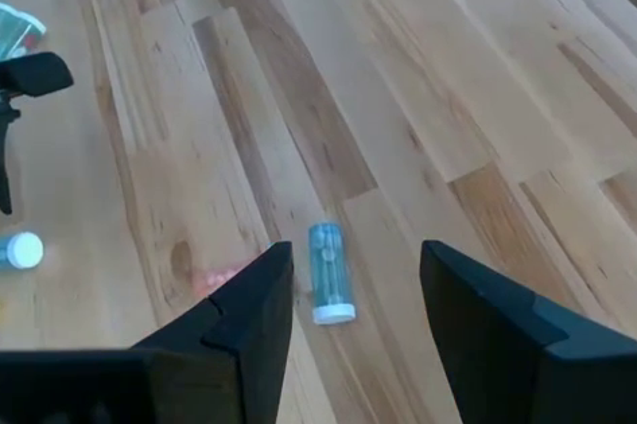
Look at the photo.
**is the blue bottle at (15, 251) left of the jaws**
Yes.

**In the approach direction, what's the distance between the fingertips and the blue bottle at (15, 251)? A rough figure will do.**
18cm.

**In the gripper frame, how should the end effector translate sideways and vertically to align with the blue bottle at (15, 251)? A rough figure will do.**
24cm to the left, then 10cm down.

